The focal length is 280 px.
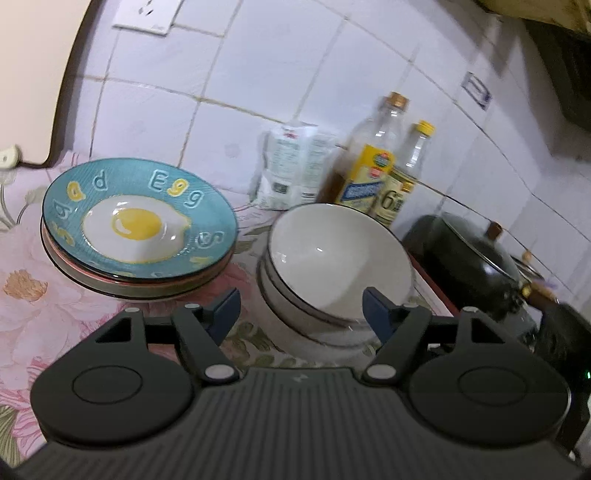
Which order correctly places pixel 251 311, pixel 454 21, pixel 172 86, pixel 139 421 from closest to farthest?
pixel 139 421 < pixel 251 311 < pixel 172 86 < pixel 454 21

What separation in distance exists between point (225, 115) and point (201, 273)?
0.271 m

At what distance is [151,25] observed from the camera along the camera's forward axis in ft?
0.826

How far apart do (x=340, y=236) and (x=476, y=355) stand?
0.167 m

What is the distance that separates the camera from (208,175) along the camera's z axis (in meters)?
0.421

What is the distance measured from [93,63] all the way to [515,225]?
1.403 meters

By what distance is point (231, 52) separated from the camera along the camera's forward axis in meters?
0.322

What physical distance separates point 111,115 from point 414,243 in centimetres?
68.4

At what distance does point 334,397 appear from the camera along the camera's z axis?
53mm

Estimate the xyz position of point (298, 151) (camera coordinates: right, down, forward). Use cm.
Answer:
(0.1, -12.0, 41.3)

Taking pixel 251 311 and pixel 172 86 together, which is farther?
pixel 172 86

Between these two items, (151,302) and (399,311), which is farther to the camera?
(151,302)

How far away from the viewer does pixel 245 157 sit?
1.396ft

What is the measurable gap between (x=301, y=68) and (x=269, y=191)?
0.199 m

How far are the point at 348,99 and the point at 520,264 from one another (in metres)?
0.740

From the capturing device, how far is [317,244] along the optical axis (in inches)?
8.44

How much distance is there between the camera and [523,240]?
870mm

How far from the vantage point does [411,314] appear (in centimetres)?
8.8

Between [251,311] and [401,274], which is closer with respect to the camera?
[401,274]

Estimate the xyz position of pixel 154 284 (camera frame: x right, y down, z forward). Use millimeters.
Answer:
(-99, 38, 169)

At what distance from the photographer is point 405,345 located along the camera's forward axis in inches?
2.68

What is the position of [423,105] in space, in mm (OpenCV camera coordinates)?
(249, -247, 467)

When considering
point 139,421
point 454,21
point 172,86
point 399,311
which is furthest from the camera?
point 454,21
